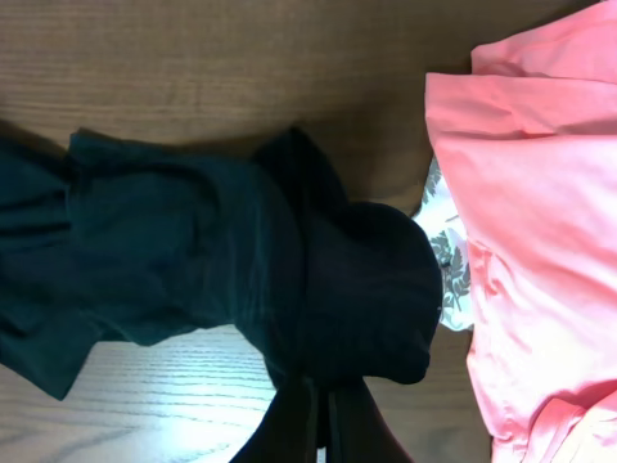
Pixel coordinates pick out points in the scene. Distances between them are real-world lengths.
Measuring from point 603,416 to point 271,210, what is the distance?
0.29m

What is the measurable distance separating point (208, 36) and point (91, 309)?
23.7 centimetres

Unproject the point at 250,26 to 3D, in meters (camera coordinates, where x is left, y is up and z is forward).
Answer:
(0.047, 0.167, 0.339)

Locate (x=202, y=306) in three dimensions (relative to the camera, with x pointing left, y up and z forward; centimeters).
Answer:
(8.1, -5.8, 32.4)

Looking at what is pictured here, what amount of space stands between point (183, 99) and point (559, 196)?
304 millimetres

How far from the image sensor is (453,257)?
32.9 centimetres

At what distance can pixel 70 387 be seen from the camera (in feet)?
1.15

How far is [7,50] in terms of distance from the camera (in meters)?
0.34

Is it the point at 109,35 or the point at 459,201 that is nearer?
the point at 459,201

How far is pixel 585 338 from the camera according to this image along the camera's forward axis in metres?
0.31

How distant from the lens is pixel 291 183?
31.8 cm

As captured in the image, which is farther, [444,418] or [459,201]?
[444,418]

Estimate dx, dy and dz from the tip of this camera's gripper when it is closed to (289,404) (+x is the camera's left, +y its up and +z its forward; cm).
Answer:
(0.6, 0.6, -2.6)

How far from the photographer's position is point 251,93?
341mm

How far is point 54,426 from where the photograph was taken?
355 millimetres

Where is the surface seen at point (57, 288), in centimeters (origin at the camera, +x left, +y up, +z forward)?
(20.0, -4.6, 33.7)

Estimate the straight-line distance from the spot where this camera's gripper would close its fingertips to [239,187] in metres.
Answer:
0.24

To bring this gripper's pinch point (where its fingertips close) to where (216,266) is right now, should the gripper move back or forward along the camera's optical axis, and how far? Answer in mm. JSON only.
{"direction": "forward", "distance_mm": 222}

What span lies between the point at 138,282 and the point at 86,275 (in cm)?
4.3

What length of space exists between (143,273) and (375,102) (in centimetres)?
23.0

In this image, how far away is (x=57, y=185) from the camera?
1.101 feet

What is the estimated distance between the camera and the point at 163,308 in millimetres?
330

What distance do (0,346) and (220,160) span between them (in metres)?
0.23

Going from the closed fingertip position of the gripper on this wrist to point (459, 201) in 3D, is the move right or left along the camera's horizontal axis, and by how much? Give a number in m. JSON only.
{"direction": "right", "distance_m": 0.113}

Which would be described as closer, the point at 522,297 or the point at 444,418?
the point at 522,297
